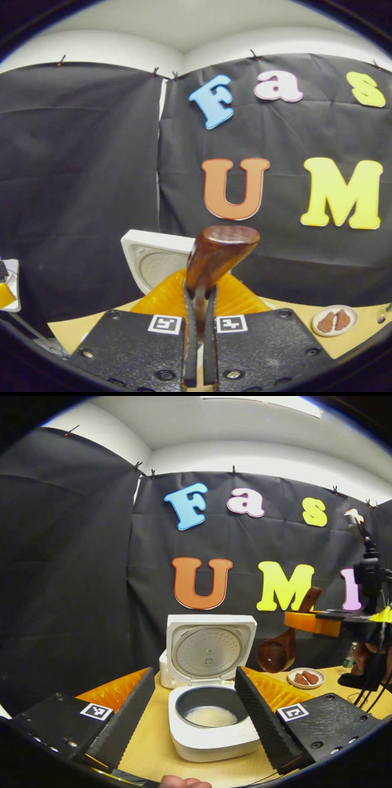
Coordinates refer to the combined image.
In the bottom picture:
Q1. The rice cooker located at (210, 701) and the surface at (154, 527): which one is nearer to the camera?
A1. rice cooker located at (210, 701)

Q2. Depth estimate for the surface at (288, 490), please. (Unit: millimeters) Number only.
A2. 818

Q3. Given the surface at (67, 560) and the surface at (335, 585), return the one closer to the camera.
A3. surface at (67, 560)

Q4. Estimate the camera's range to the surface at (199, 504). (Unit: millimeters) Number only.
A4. 905

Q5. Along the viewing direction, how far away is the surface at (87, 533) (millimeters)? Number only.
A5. 645

